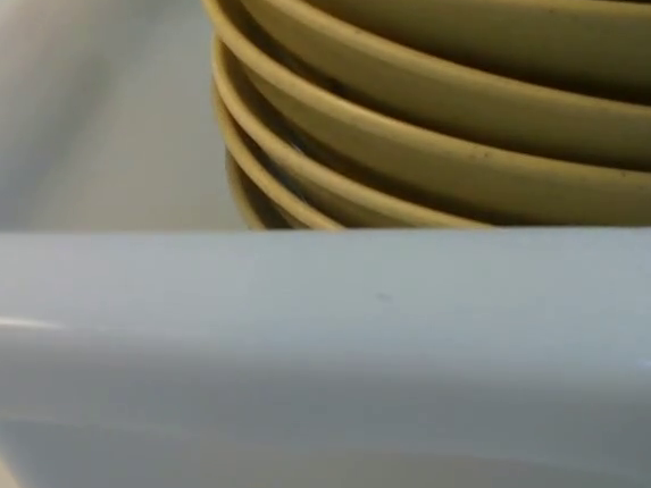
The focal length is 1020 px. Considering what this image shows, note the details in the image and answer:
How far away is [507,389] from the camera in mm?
104

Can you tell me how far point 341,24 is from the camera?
16.3 centimetres

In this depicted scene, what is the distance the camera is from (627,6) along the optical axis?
14.1 centimetres

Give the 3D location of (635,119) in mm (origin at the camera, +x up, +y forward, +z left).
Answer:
(18, 147, -45)

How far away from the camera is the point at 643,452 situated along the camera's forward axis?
104 millimetres

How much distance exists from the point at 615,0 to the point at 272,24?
59mm

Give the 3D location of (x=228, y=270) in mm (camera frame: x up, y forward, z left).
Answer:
(-3, 119, 11)

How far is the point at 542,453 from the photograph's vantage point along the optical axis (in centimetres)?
10.7

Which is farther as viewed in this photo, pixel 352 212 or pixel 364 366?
pixel 352 212

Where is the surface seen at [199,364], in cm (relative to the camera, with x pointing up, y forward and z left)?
(-1.3, 11.2, 1.3)

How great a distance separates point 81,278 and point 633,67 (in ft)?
0.271

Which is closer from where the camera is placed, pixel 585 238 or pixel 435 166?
pixel 585 238

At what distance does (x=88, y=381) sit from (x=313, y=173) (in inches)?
2.77

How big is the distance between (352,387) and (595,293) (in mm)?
28

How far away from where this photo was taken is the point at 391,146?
0.165 m

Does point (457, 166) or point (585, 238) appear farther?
point (457, 166)

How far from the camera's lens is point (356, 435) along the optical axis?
112mm

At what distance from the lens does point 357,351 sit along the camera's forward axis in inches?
4.23

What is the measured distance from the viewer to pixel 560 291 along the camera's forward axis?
0.360 ft

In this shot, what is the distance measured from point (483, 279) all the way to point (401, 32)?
6.0 centimetres
